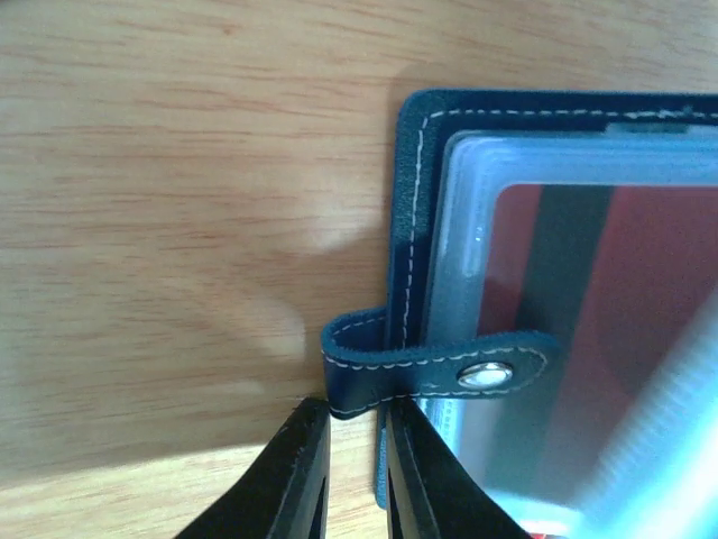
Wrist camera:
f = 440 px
What's the distance to pixel 162,208 from the camera position (cm)?
Answer: 6.7
Pixel 71,518 is less than 5 centimeters from camera, true? Write 1 for yes and 0 for no.
Answer: 0
Would you say pixel 499,33 lies more than 4 centimeters from where the camera is? Write 1 for yes and 0 for no.
Answer: 1
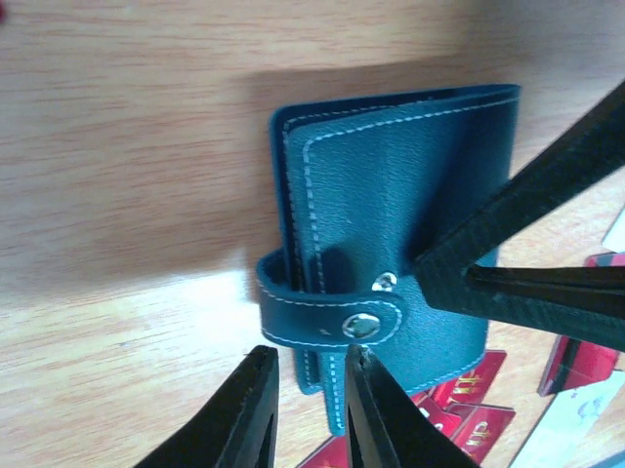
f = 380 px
What's the distance to pixel 227,310 from the camera position (cm)?
Answer: 12.1
Pixel 571,363 is less than 10 centimeters from camera, true? Write 1 for yes and 0 for no.
Answer: 0
Would you say pixel 523,157 lies more than 20 centimeters from where the camera is? Write 1 for yes and 0 for no.
Answer: 0
